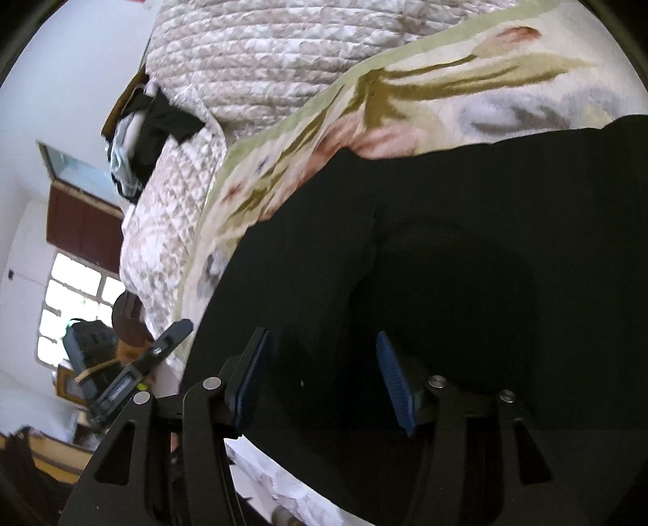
Measured from the camera, point (315, 216) is 18 cm away.
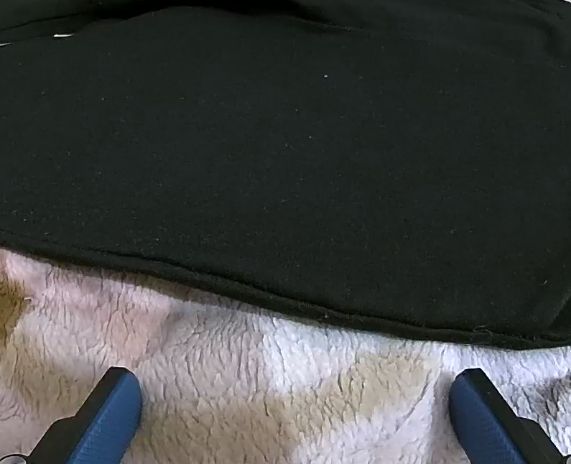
Measured from the camera, point (57, 293) is 13 cm away.
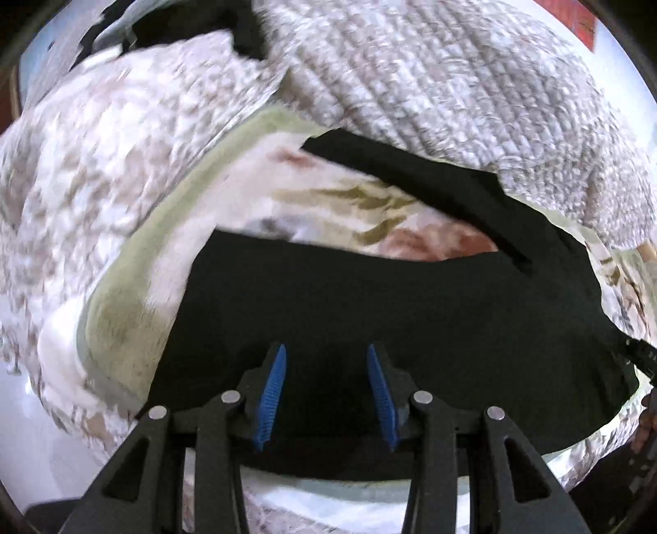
Measured from the camera, point (426, 380) is 14 cm away.
